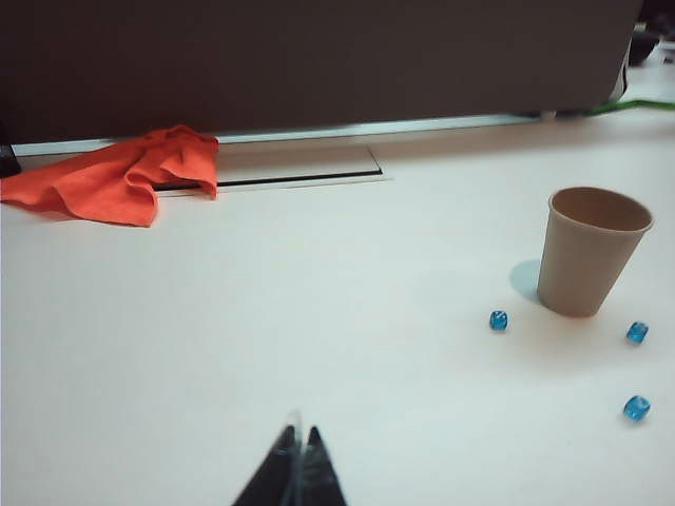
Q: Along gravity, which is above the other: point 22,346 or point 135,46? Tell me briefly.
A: Point 135,46 is higher.
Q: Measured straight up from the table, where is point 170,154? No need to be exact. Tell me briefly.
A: Its height is 24 mm.
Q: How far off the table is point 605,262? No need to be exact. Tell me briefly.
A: Its height is 63 mm.
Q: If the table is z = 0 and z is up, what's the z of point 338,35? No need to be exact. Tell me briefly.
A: It's 146 mm up.
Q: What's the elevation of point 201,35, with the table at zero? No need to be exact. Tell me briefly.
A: It's 151 mm up.
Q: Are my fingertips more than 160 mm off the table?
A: yes
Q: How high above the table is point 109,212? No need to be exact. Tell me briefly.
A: It's 0 mm up.
